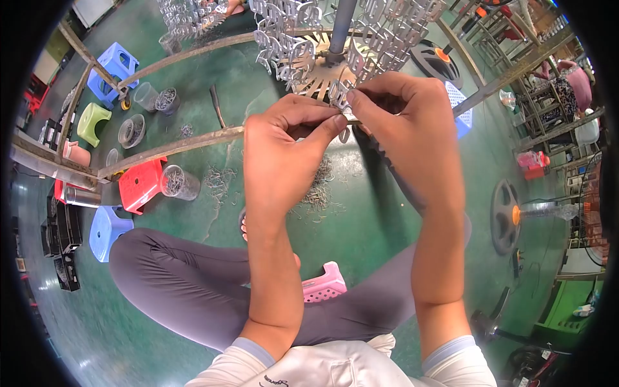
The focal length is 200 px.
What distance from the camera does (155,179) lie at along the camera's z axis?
54.6cm

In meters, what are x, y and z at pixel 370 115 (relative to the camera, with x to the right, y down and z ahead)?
(0.047, -0.062, 0.149)

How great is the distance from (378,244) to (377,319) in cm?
36.4

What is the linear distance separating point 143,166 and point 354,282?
900mm

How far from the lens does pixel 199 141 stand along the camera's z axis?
1.709 ft

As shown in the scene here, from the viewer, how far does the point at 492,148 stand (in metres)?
0.921

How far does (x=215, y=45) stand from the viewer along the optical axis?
1.896 feet

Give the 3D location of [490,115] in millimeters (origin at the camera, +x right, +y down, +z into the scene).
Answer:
(1294, -550, 918)

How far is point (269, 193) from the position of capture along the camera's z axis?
17.2 cm

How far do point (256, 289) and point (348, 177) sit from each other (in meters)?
0.556

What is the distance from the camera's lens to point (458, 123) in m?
0.703

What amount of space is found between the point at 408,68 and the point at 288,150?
1.109 metres

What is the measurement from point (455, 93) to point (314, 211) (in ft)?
2.905

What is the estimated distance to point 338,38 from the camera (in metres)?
0.254

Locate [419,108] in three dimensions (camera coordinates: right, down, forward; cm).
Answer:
(8.0, -6.2, 12.5)

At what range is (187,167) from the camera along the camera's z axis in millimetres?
652

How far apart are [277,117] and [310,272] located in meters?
0.606

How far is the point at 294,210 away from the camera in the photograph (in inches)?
26.56
